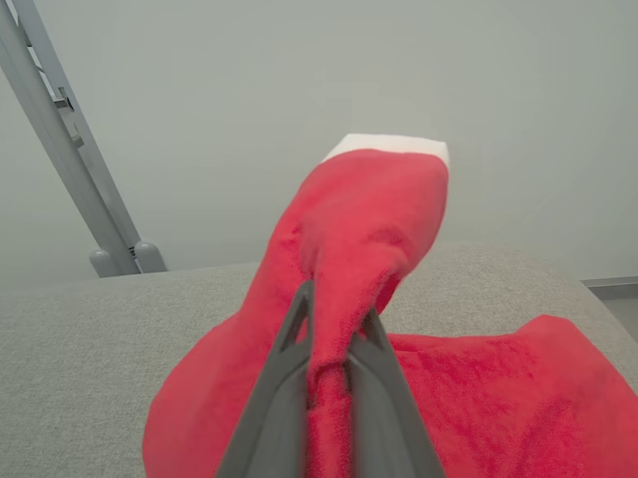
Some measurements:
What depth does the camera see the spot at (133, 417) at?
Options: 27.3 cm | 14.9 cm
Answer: 27.3 cm
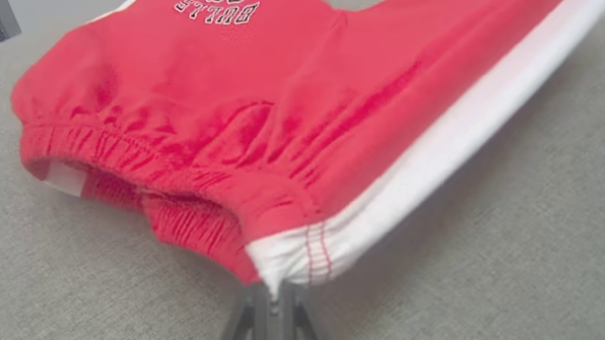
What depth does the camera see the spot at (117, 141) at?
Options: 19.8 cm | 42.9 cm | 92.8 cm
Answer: 19.8 cm
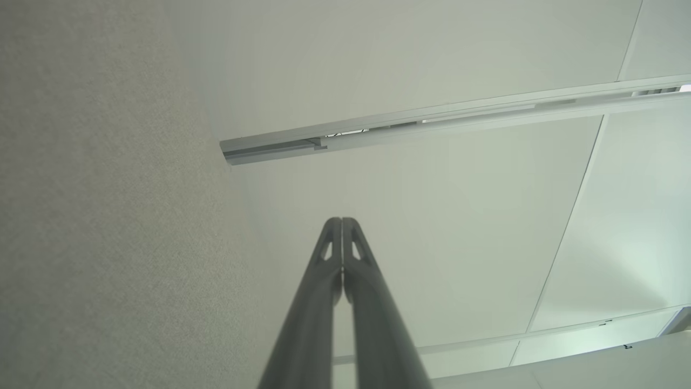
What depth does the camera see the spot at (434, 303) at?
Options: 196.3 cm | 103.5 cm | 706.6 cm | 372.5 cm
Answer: 103.5 cm
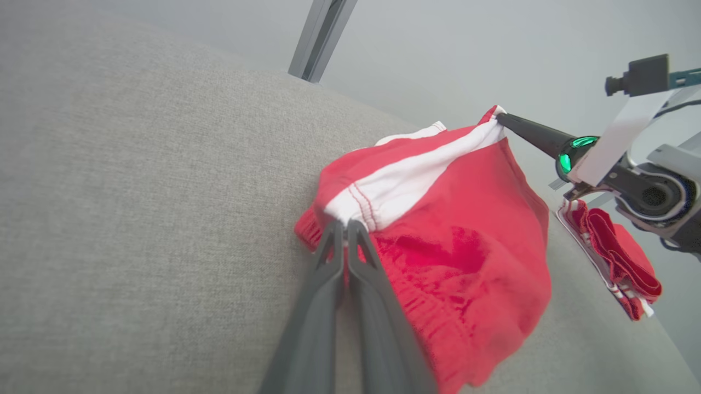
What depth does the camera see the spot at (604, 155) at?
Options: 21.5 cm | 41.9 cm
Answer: 21.5 cm
